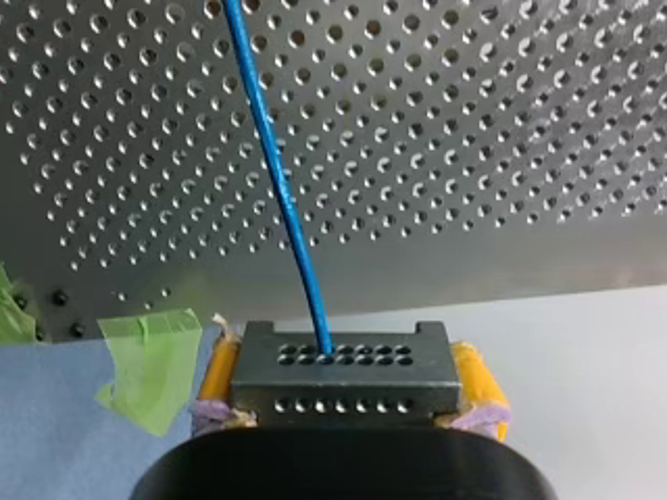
Query: If I'm looking through this camera, how far away is the surface at column 184, row 332? Reply in plain English.
Result: Roughly 456 mm.
Query: how far away is the surface at column 184, row 332 from the surface at column 161, row 409
Reply in plain English.
Result: Straight line: 57 mm.
Query: Could you figure out which of the surface at column 161, row 409 and the surface at column 19, row 453 is farther away? Reply in plain English.
Result: The more distant is the surface at column 19, row 453.
Query: Between the surface at column 661, row 415 and the surface at column 615, row 140, which is at greater depth? Reply in plain English.
Result: That would be the surface at column 661, row 415.
Query: what depth is the surface at column 182, row 280 at
Reply in plain English.
Result: The camera is 428 mm from the surface at column 182, row 280.
